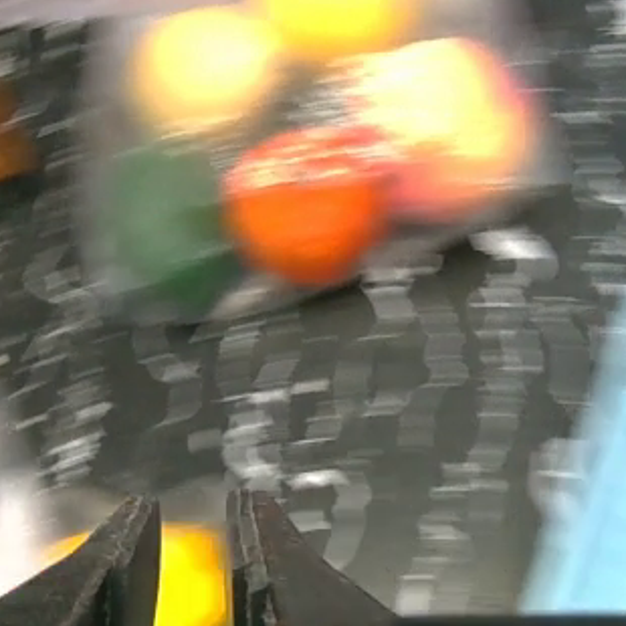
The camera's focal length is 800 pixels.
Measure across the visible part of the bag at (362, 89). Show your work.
True span ≈ 25.5 cm
Endpoints: (81, 182), (524, 37)
Span in pixels = sqrt((524 - 81)^2 + (182 - 37)^2) = 466 px
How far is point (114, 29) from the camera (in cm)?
47.3
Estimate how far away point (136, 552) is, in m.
0.120
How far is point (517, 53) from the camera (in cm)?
43.0
